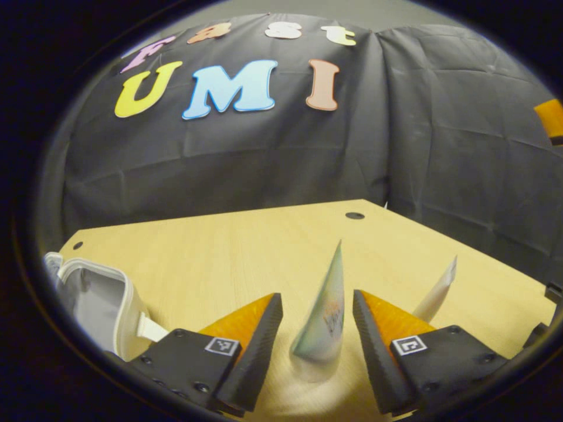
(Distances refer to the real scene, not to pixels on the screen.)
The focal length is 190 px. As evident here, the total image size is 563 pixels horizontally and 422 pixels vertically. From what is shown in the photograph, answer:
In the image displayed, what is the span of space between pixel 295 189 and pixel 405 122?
2.299 feet

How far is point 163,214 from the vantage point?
734mm

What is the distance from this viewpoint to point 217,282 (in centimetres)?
28.3

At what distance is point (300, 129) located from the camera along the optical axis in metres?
0.755

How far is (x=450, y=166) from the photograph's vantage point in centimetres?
60.1

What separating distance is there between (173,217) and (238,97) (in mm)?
648

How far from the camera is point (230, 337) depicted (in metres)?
0.076

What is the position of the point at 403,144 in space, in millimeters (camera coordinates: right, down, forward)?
(600, -398, 752)

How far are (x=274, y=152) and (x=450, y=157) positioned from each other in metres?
0.842

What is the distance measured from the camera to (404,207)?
84.6 centimetres

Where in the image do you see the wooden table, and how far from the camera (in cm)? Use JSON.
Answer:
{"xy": [223, 252], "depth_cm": 37.6}

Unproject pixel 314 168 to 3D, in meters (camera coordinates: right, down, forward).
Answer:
(0.145, -0.219, 0.817)

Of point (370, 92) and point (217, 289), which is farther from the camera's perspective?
point (370, 92)

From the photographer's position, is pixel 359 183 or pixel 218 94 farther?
pixel 359 183

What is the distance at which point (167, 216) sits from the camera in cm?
73.9

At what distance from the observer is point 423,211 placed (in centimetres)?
77.6

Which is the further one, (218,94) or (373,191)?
(373,191)

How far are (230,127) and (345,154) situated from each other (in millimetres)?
546
